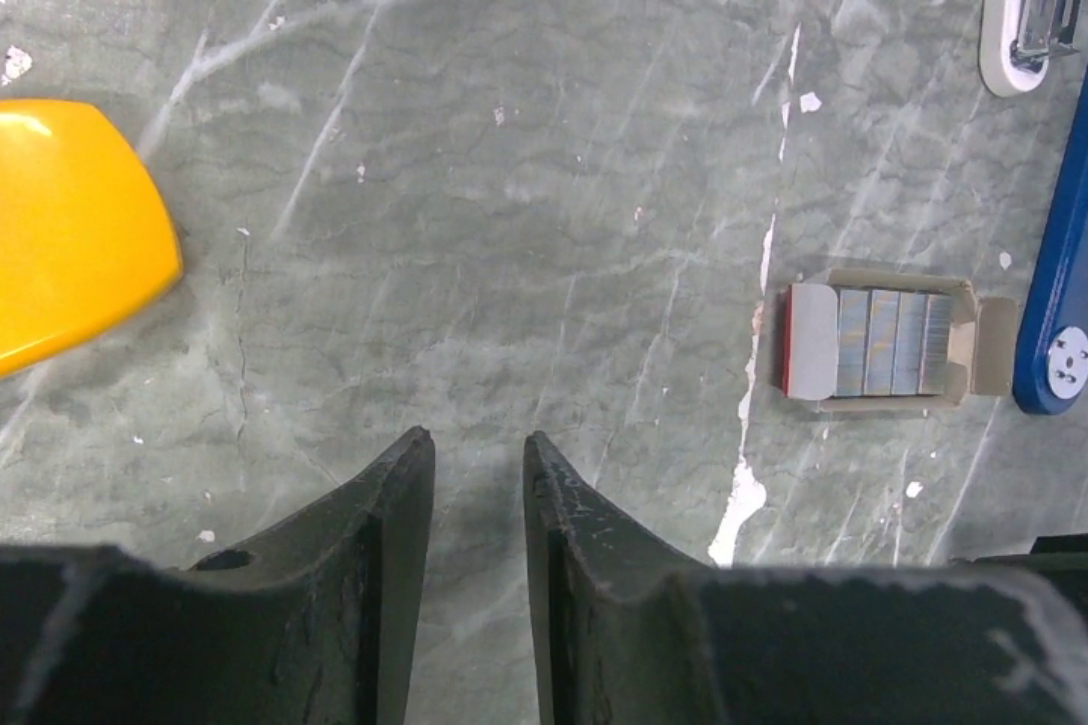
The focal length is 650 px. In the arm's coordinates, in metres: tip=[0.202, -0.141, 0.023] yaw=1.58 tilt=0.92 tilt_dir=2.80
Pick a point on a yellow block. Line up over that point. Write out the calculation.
Yellow block: at (9, 227)
Spot straight below the gripper: (450, 432)
Offset right in the picture ≈ -0.087 m
Offset up in the picture ≈ 0.042 m
Picture right, in the arm's axes = (cos(yaw), sin(yaw)) = (cos(1.58), sin(1.58)) = (-0.009, 1.000)
Picture up, in the arm's axes = (-sin(yaw), cos(yaw)) = (-1.000, -0.009)
Move = offset right * picture right + offset up * picture up = -0.087 * (-0.009, 1.000) + 0.042 * (-1.000, -0.009) = (-0.041, -0.087) m
Goal = tip + move = (0.202, -0.141) + (-0.041, -0.087) = (0.161, -0.228) m
Length of the move = sqrt((-0.041)^2 + (-0.087)^2) = 0.096 m
Lined up to begin with (within 0.02 m)? 0.096 >= 0.02, so no
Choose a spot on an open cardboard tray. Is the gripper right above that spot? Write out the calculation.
Open cardboard tray: at (989, 345)
Spot straight below the gripper: (450, 432)
Offset right in the picture ≈ 0.199 m
Offset up in the picture ≈ 0.024 m
Picture right, in the arm's axes = (cos(yaw), sin(yaw)) = (cos(1.58), sin(1.58)) = (-0.009, 1.000)
Picture up, in the arm's axes = (-sin(yaw), cos(yaw)) = (-1.000, -0.009)
Move = offset right * picture right + offset up * picture up = 0.199 * (-0.009, 1.000) + 0.024 * (-1.000, -0.009) = (-0.026, 0.199) m
Goal = tip + move = (0.202, -0.141) + (-0.026, 0.199) = (0.176, 0.058) m
Length of the move = sqrt((-0.026)^2 + 0.199^2) = 0.201 m
Lined up (within 0.02 m)? 0.201 >= 0.02, so no
